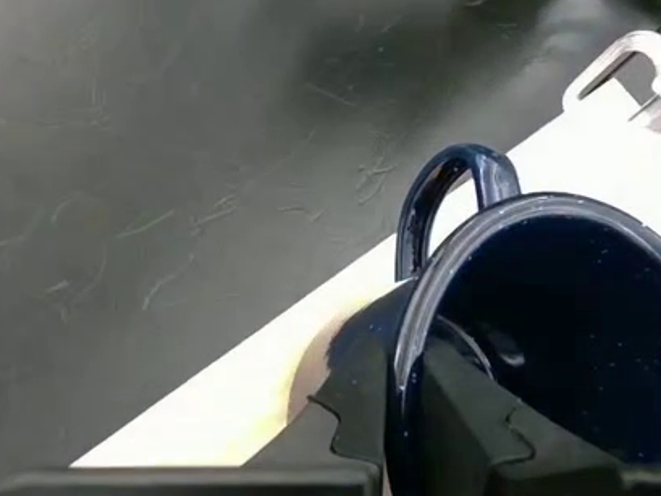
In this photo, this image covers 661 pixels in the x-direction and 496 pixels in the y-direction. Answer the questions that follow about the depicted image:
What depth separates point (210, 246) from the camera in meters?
0.245

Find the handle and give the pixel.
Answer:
(456, 175)

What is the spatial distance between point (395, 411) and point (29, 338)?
182 mm

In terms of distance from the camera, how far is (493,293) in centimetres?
14.7

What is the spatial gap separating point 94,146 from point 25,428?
126mm

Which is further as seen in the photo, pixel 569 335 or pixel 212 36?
pixel 212 36

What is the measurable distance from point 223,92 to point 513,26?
0.209 metres

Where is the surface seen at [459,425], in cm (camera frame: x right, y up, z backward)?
(1.7, -2.3, -6.7)

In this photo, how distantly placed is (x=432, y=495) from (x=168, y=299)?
17.4 cm

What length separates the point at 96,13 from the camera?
27.2 cm

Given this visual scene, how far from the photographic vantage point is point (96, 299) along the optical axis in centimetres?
22.3

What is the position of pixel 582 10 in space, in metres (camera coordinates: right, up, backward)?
(0.185, 0.174, -0.382)

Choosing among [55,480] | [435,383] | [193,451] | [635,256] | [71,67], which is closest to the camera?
[55,480]

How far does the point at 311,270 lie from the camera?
9.98 inches

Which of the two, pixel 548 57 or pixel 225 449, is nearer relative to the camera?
pixel 225 449

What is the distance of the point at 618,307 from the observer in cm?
13.2

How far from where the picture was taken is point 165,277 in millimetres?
234

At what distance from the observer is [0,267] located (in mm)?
217
